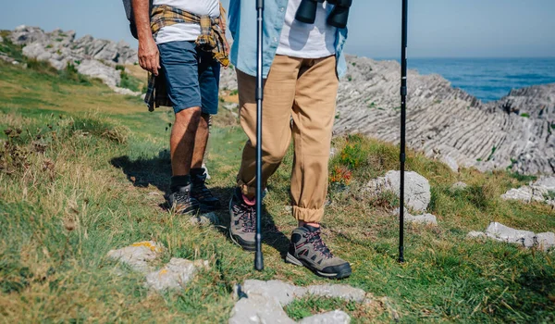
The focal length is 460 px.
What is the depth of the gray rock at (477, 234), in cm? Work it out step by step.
Endpoints: (466, 234), (485, 234)
Actual span ≈ 17.3 cm
Apparent span = 485 − 466 = 19 px
Distance from the camera = focal length × actual span ÷ apparent span = 460 × 17.3 ÷ 19 = 418.8 cm
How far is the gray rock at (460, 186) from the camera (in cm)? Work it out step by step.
Endpoints: (450, 187), (467, 185)
Actual span ≈ 23.0 cm
Apparent span = √((467 − 450)² + (187 − 185)²) = 17 px
Distance from the camera = focal length × actual span ÷ apparent span = 460 × 23.0 ÷ 17 = 622.4 cm
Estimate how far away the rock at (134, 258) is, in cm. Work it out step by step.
Endpoints: (106, 255), (160, 255)
Actual span ≈ 31.2 cm
Apparent span = 160 − 106 = 54 px
Distance from the camera = focal length × actual span ÷ apparent span = 460 × 31.2 ÷ 54 = 265.8 cm
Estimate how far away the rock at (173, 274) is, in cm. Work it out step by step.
Endpoints: (154, 290), (203, 259)
Actual span ≈ 31.0 cm
Apparent span = √((203 − 154)² + (290 − 259)²) = 58 px
Distance from the camera = focal length × actual span ÷ apparent span = 460 × 31.0 ÷ 58 = 245.9 cm
